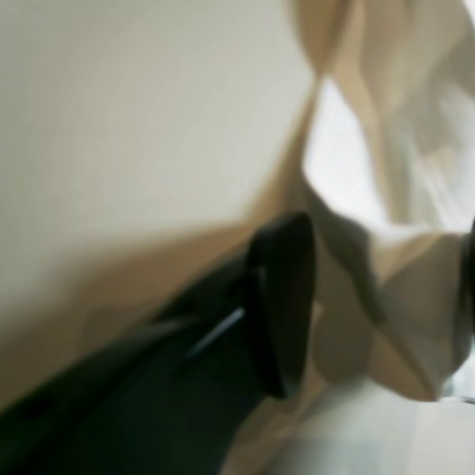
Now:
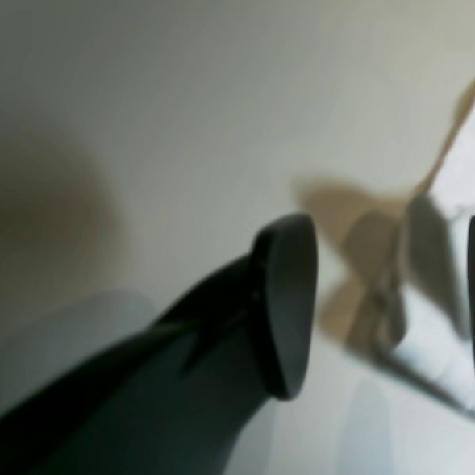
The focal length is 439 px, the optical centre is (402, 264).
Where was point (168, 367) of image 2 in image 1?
on the gripper
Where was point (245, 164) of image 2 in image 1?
out of view
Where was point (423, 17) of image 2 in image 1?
out of view
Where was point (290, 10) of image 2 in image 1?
out of view
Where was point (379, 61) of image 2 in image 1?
out of view
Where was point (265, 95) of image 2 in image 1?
out of view
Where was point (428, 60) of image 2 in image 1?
out of view
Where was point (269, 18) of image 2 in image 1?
out of view
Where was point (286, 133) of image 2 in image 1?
out of view
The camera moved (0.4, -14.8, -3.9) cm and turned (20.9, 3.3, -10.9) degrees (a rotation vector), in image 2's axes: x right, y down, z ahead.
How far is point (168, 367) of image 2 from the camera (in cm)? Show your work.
In image 1: it moves with the camera, so can't triangulate
Depth ≈ 6.6 cm
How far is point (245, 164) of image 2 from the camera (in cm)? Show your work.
In image 1: out of view, so can't triangulate
Depth ≈ 20.4 cm
